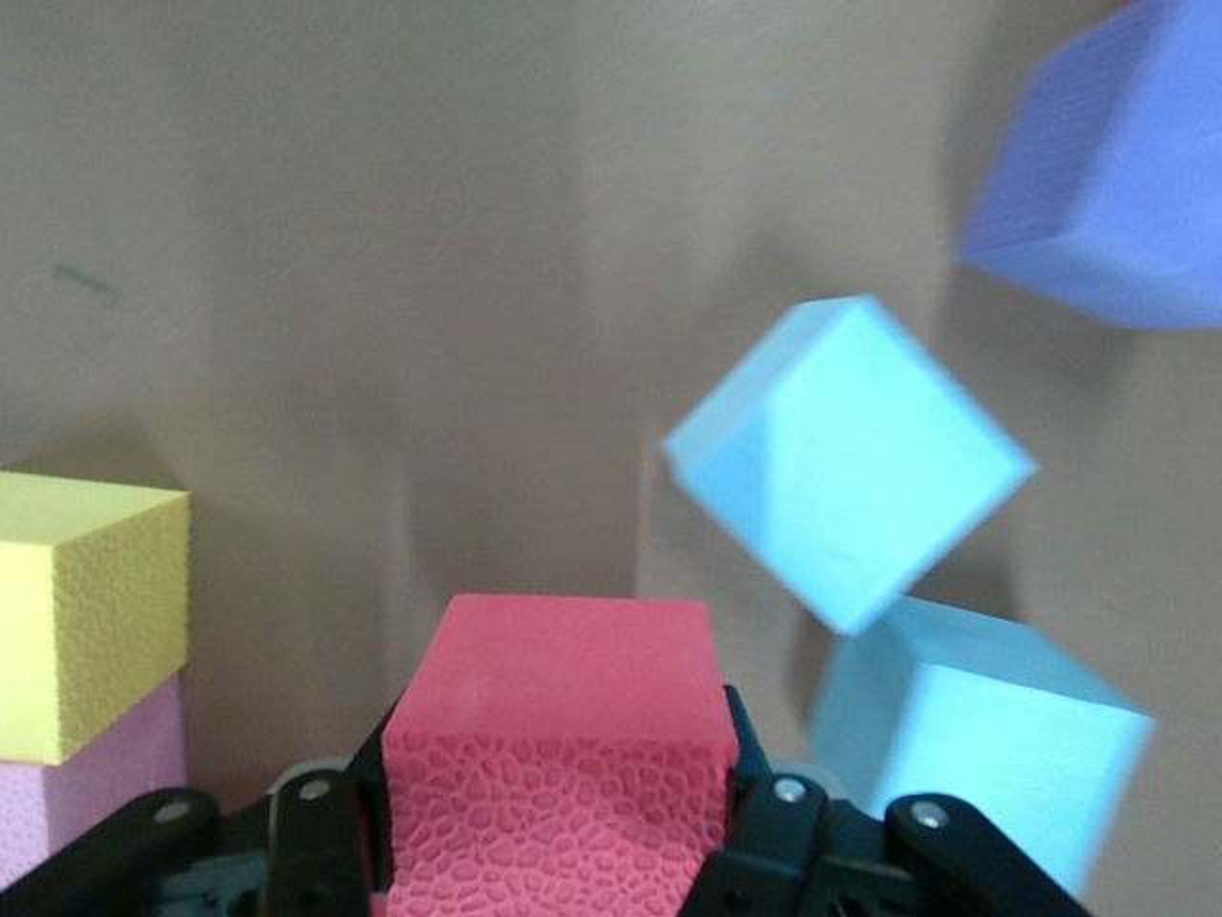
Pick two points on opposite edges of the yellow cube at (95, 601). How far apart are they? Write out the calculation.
Physical size ≈ 7.8 cm
Endpoints: (95, 482), (95, 738)
Size in the image = 738 - 482 = 256 px
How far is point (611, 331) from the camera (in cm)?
23.0
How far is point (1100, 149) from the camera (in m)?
0.168
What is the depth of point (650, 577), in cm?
24.5
